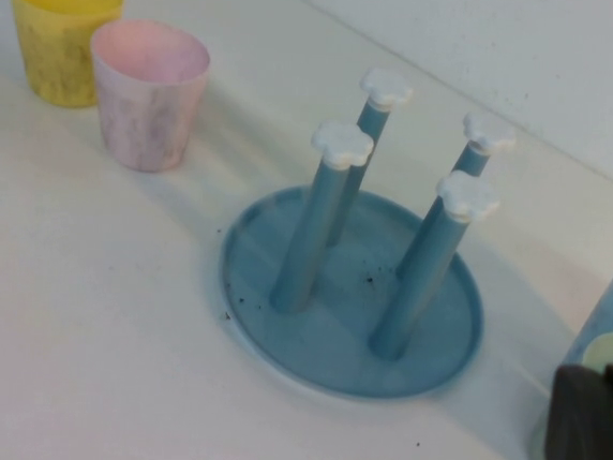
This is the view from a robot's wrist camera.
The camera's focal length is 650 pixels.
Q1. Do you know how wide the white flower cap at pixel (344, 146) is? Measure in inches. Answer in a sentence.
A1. It measures about 1.2 inches.

